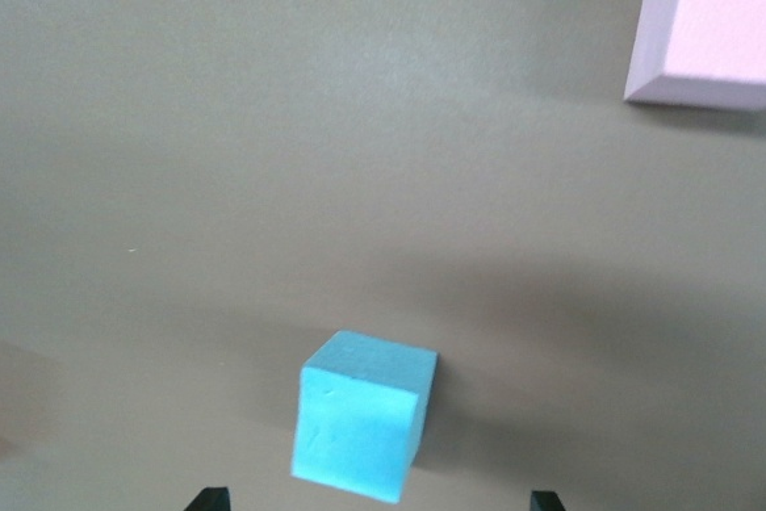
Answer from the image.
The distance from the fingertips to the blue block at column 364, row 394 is 8.4 cm.
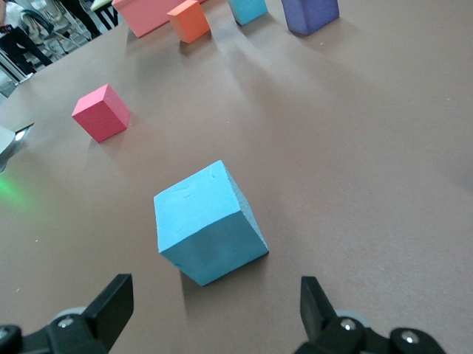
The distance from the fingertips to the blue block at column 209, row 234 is 3.7 cm.
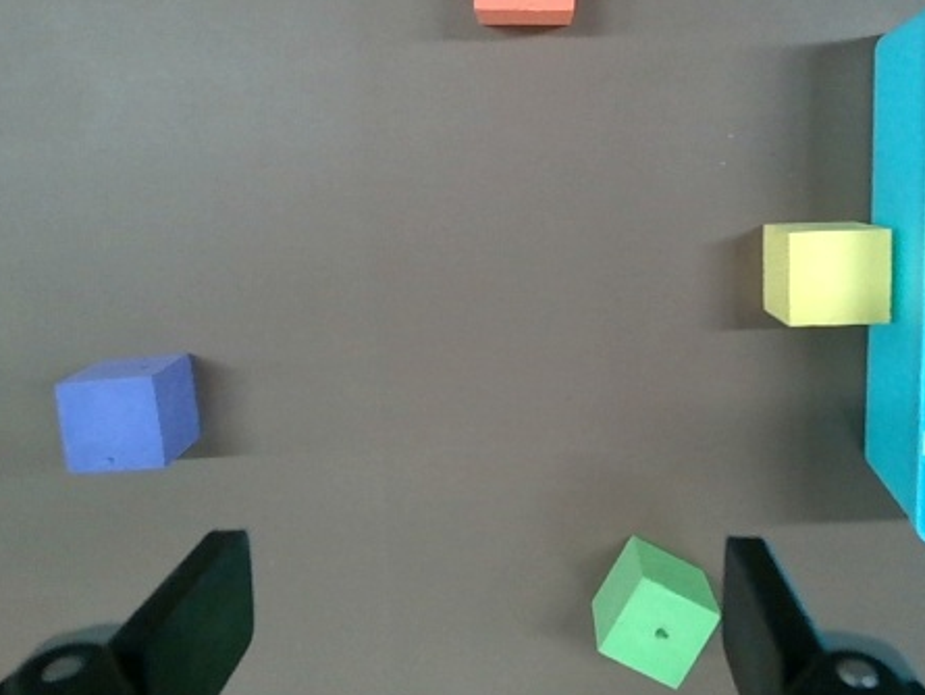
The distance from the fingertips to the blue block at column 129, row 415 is 42.2 cm.
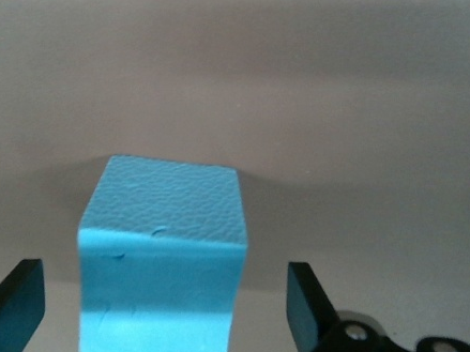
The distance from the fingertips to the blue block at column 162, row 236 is 2.9 cm.
